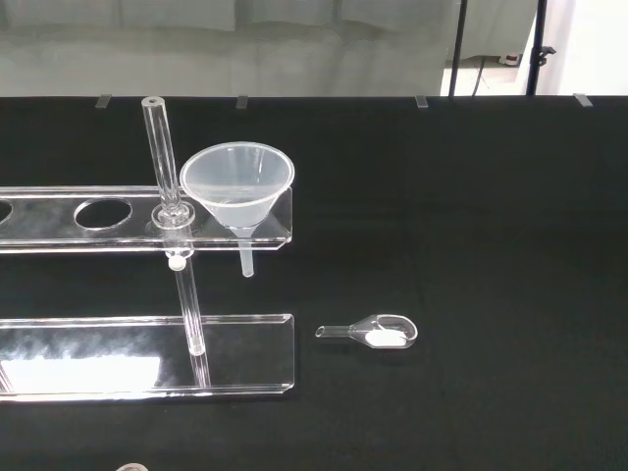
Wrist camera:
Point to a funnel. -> (237, 186)
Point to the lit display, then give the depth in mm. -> I can't see the lit display here.
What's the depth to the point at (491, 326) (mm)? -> 654 mm
